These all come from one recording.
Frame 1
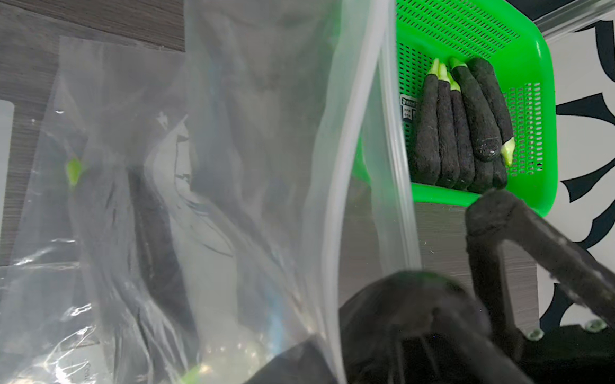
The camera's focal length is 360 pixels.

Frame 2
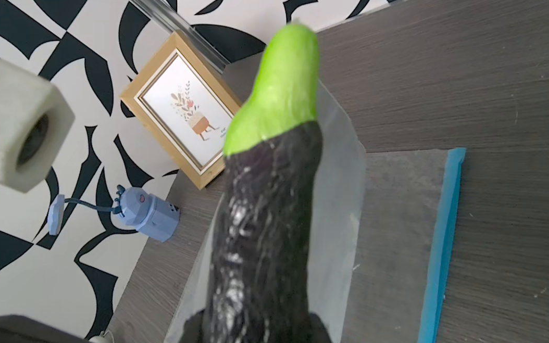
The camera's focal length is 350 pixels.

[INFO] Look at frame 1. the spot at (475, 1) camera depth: 426 millimetres.
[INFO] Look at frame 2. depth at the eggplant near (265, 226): 67 millimetres.
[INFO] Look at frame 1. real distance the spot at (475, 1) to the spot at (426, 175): 208 millimetres.
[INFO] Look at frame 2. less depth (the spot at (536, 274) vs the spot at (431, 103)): The spot at (536, 274).
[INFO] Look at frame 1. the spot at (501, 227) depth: 101 millimetres.
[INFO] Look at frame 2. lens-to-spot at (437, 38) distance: 390 millimetres.
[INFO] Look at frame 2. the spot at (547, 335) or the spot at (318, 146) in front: The spot at (318, 146).
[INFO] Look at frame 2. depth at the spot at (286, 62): 69 millimetres.
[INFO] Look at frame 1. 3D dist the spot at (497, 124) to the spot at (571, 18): 336 millimetres.
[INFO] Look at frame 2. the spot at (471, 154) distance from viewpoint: 308 millimetres.
